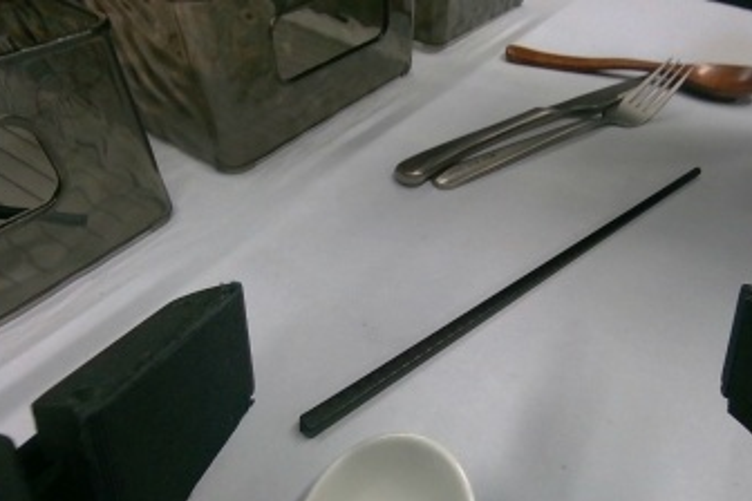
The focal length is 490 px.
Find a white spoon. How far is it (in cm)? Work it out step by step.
Location: (388, 490)
Opposite edges: (314, 485), (468, 485)
Apparent size = 468 − 314 = 154 px
True size ≈ 4.1 cm
Distance from the camera = focal length × true size / apparent size = 490 × 4.1 / 154 = 13.0 cm
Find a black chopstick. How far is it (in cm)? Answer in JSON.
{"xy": [495, 305], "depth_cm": 18.3}
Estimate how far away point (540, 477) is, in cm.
14.2
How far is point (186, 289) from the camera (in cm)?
17.5
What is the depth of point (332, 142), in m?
0.25
